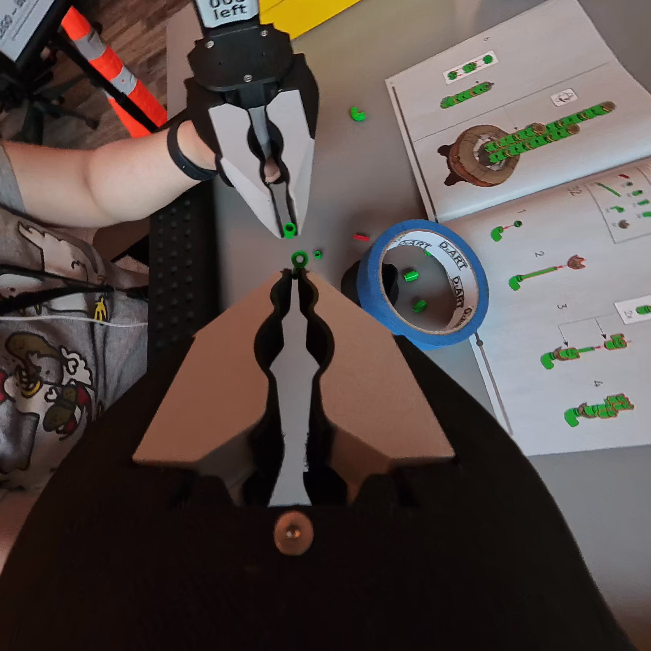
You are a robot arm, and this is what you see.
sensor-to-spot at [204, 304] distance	351 mm
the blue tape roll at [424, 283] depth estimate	299 mm
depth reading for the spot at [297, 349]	325 mm
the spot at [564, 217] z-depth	268 mm
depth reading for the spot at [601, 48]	292 mm
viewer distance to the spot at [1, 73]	1512 mm
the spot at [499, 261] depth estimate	280 mm
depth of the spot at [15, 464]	277 mm
